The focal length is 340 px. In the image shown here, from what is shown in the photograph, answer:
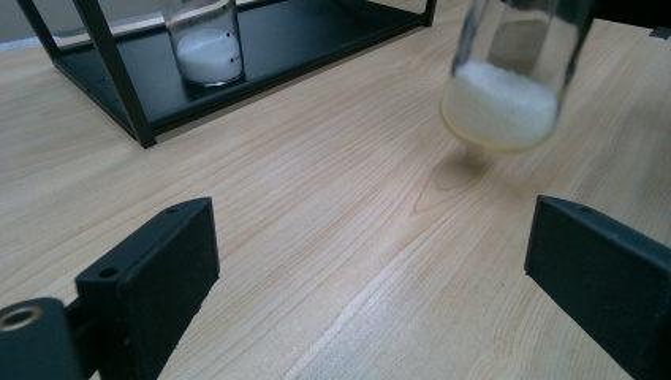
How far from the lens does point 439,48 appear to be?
1.682 ft

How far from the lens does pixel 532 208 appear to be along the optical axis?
0.845ft

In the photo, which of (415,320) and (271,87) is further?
(271,87)

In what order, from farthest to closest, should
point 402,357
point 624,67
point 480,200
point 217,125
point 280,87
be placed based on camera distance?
point 624,67
point 280,87
point 217,125
point 480,200
point 402,357

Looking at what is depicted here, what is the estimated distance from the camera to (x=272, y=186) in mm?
265

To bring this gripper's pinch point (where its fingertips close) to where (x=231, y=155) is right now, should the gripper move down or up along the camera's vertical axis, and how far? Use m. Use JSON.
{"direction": "up", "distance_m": 0.037}

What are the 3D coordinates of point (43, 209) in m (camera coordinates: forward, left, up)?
(0.236, 0.202, -0.013)

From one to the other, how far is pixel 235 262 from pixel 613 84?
0.506 metres

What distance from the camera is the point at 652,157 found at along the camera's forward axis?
1.037ft

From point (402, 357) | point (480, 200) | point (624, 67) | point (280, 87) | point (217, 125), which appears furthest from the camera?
point (624, 67)

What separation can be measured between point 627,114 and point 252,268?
43.0cm

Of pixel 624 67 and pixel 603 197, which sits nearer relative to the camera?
pixel 603 197

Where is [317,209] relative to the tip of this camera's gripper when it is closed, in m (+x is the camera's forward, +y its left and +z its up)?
(0.134, 0.023, -0.006)

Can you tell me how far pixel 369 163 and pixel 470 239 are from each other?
0.104 meters

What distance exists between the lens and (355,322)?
7.19 inches

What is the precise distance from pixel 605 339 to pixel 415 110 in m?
0.317

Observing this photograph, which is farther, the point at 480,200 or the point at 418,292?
the point at 480,200

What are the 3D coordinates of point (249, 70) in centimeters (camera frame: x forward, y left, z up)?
(39.7, 10.0, 13.9)

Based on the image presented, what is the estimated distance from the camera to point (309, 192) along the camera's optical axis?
262 millimetres

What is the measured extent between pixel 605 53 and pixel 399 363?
60.2 cm

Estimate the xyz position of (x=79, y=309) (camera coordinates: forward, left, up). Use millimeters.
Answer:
(60, 45, -21)

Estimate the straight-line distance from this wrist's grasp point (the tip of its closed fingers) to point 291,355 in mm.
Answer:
96

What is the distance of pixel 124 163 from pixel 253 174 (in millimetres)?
107

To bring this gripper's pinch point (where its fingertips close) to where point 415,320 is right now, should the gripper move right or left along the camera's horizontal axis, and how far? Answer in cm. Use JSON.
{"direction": "right", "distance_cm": 3.4}

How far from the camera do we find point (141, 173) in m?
0.270

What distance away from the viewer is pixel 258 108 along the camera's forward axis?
14.04 inches

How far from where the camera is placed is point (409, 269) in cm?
21.0
